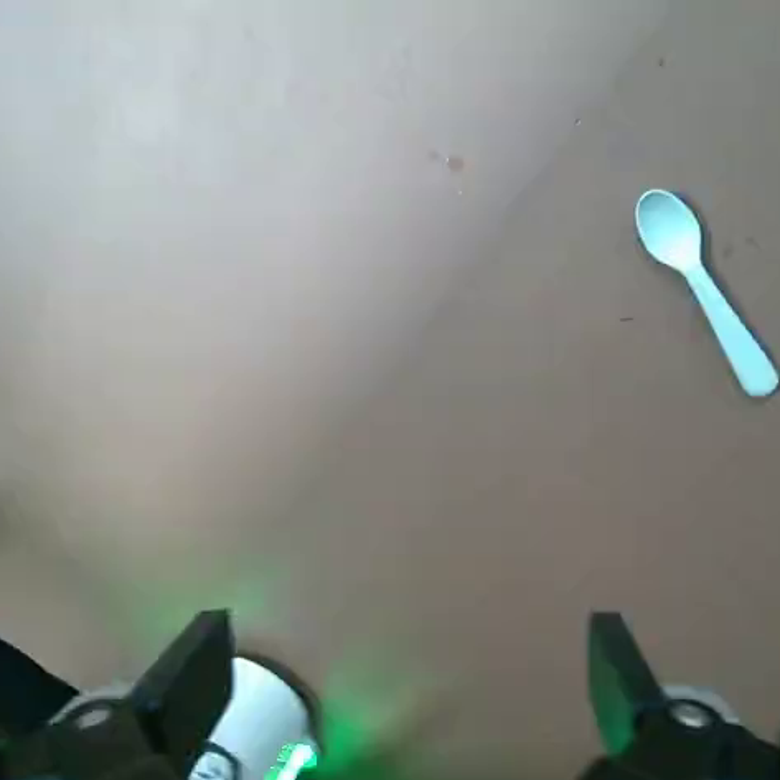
Q: how much further does the gripper need to advance to be level with the spoon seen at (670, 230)
[1] 27.1 cm [2] 7.6 cm [3] 14.3 cm [4] 4.0 cm
A: 1
Q: How much left-right adjustment before the fingers are lined up with the spoon?
[1] right by 14.8 cm [2] left by 14.8 cm
A: 1
Q: The spoon relative to the end effector axis, up/down, as seen from the wrist camera?
[1] up by 13.3 cm [2] down by 13.3 cm
A: 1
